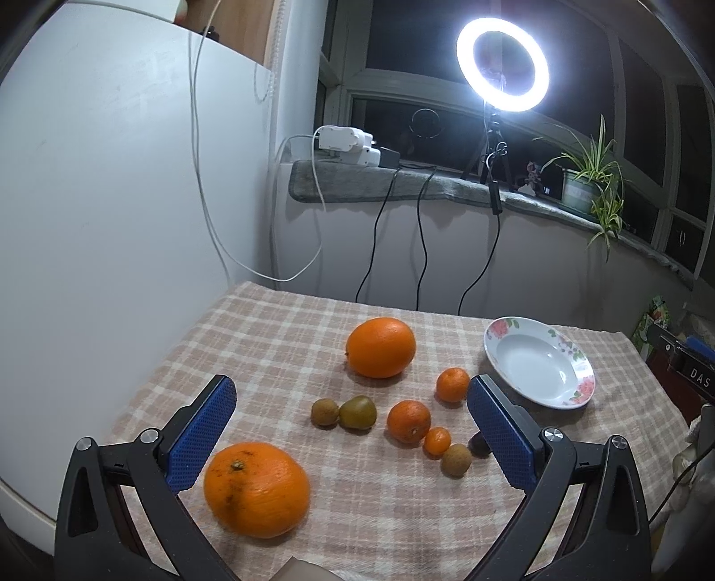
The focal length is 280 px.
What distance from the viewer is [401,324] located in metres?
0.29

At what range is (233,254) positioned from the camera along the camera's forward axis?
42.7 cm

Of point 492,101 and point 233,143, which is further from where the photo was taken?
point 492,101

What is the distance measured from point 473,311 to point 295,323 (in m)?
0.45

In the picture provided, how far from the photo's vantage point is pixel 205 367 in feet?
0.90

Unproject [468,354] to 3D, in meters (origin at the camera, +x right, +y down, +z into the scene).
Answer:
(0.154, 0.076, 0.338)

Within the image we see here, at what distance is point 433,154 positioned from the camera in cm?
114.9

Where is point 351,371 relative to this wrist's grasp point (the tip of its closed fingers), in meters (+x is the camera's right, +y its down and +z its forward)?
(0.000, 0.049, 0.169)

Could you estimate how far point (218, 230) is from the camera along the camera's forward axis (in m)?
0.37

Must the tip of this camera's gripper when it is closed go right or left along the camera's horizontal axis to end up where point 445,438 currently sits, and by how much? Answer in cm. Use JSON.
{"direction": "right", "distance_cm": 8.0}

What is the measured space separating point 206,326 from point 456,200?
0.48 m

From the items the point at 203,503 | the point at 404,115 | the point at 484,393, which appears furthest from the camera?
the point at 404,115

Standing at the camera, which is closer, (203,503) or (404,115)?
(203,503)

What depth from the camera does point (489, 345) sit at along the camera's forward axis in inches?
12.14

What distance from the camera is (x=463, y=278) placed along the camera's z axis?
0.58 metres

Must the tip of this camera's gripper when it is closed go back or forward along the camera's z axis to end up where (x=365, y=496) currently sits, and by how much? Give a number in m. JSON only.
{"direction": "forward", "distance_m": 0.041}

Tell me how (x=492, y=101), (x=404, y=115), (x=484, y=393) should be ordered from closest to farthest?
1. (x=484, y=393)
2. (x=492, y=101)
3. (x=404, y=115)

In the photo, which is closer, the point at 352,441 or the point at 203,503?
the point at 203,503

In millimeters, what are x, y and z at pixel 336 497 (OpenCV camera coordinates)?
(-12, 153, 170)

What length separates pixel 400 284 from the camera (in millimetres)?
606

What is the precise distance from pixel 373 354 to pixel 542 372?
241mm

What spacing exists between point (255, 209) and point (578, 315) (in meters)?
0.86

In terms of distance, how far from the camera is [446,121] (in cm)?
104.6

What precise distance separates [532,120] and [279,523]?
1.56 meters

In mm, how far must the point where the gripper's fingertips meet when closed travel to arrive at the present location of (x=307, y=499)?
103

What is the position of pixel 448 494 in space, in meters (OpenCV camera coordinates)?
(0.079, 0.161, 0.172)

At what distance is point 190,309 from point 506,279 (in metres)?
0.62
